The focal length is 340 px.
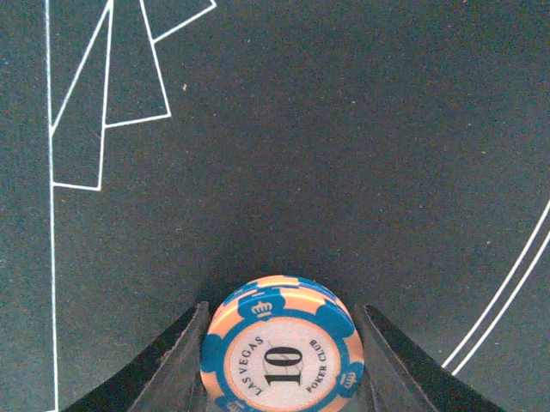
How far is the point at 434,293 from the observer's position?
103 millimetres

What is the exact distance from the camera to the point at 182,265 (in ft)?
0.30

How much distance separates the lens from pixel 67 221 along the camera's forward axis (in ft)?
0.28

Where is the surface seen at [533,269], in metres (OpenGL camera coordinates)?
(0.083, -0.020, -0.106)

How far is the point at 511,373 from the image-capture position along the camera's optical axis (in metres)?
0.11

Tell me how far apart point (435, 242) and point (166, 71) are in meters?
0.09

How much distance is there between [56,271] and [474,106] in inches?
4.82

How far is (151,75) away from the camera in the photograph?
0.08 m

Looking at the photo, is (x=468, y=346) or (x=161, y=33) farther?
(x=468, y=346)

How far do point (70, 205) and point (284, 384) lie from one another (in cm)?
7.0

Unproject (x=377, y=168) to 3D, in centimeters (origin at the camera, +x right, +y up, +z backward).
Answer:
(2.9, 1.1, -9.3)

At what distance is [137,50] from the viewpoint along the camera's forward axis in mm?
80

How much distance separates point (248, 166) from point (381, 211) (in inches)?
1.57

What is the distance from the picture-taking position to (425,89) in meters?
0.09

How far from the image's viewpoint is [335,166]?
0.09m

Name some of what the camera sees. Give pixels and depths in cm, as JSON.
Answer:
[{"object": "blue-and-peach chip", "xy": [279, 352], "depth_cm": 8.1}]
